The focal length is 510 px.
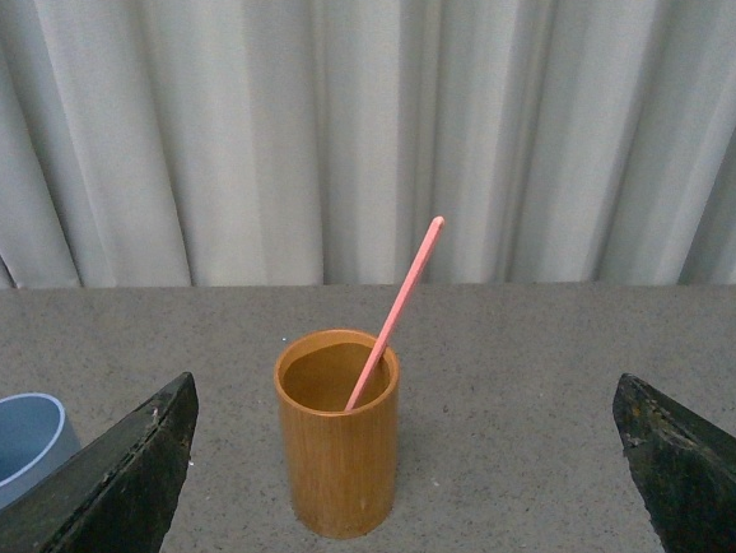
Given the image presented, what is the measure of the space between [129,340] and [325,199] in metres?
0.280

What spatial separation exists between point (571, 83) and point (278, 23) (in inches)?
13.08

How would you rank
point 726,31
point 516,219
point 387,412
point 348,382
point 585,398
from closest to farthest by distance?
1. point 387,412
2. point 348,382
3. point 585,398
4. point 726,31
5. point 516,219

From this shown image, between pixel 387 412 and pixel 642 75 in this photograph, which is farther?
pixel 642 75

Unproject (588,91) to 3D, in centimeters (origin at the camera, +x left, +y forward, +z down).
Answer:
(-24.8, 57.1, -20.9)

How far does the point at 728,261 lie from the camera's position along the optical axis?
67.4cm

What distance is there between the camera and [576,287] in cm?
65.3

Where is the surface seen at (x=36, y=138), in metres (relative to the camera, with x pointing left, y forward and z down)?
(0.383, 0.569, -0.160)

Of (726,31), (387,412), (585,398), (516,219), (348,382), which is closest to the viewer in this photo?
(387,412)

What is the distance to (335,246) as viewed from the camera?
0.667 metres

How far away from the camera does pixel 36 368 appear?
50.9 cm

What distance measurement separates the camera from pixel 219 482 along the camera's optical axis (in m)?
0.399

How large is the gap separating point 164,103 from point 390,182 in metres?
0.269

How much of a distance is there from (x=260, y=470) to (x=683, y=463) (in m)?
0.377

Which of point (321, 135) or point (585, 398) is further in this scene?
point (321, 135)

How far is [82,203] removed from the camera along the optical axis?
1.942 ft

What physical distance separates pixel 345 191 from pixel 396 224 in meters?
0.075

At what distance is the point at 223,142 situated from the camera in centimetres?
55.9

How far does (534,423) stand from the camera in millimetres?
457

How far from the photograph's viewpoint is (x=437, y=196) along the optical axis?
64.9cm

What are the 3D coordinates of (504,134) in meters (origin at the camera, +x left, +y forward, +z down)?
(-0.156, 0.579, -0.162)

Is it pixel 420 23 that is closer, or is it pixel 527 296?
pixel 420 23

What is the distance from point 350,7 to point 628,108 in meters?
0.323
